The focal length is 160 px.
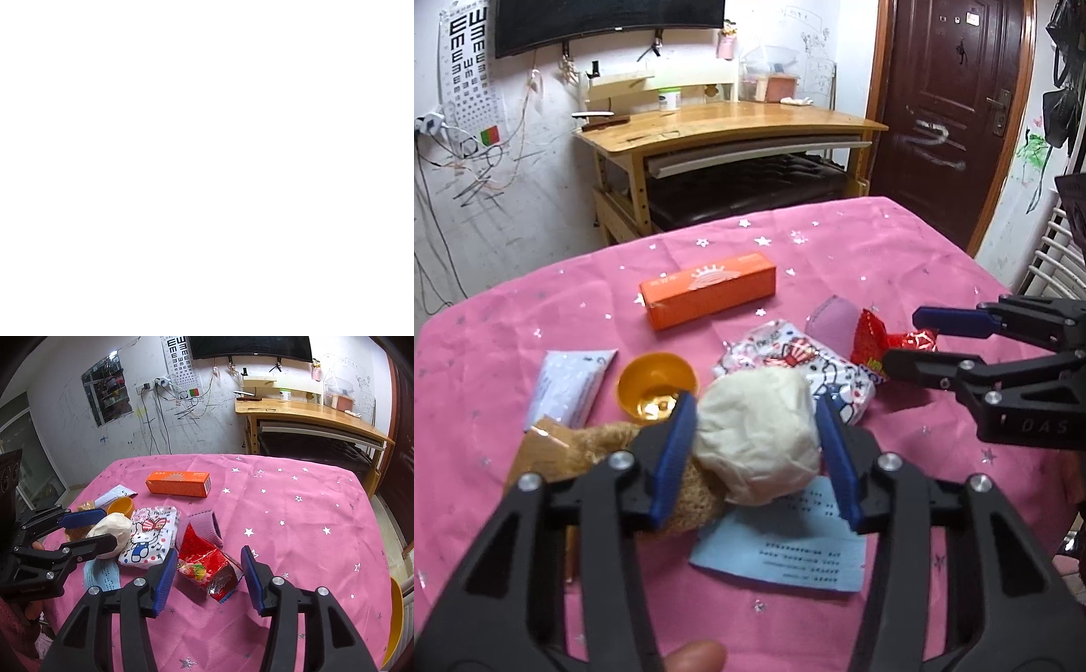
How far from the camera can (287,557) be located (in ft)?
0.426

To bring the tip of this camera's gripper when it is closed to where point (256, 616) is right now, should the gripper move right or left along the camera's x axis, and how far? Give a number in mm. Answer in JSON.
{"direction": "right", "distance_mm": 36}

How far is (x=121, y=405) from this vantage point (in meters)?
1.170

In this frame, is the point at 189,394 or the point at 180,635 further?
the point at 189,394

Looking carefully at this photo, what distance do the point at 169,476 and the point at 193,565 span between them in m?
0.139

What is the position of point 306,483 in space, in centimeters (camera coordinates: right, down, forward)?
(14.3, -4.2, 19.4)

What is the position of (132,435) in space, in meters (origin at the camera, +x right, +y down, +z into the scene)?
(-0.797, -0.826, 1.422)

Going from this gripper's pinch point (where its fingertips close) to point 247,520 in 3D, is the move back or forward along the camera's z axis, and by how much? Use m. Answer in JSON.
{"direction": "forward", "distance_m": 0.041}

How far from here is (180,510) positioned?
7.75 inches

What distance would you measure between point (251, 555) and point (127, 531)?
0.116 m

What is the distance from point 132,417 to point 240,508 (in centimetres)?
166.4

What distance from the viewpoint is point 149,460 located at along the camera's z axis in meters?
0.325

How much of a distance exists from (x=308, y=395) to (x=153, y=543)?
1580 millimetres

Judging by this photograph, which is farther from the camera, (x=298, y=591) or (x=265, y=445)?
(x=265, y=445)

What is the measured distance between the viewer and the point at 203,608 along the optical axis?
0.112 m

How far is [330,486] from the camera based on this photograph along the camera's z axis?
181 millimetres

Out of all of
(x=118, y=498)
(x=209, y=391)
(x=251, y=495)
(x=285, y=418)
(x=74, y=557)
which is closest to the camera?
(x=74, y=557)

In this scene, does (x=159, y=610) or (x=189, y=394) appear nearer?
(x=159, y=610)

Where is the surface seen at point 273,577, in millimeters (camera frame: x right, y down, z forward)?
(36, 36, 77)

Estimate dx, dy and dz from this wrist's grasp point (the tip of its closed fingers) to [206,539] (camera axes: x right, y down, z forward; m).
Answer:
(-0.002, -0.011, 0.017)

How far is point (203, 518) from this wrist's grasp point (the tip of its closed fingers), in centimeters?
4.4

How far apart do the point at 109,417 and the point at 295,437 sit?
181.2 centimetres

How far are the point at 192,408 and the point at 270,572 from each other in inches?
57.66

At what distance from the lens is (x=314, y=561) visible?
120 millimetres

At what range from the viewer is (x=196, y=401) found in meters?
1.132

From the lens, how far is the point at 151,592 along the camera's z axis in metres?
0.073

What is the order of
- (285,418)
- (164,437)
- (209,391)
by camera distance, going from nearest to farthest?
(285,418), (209,391), (164,437)
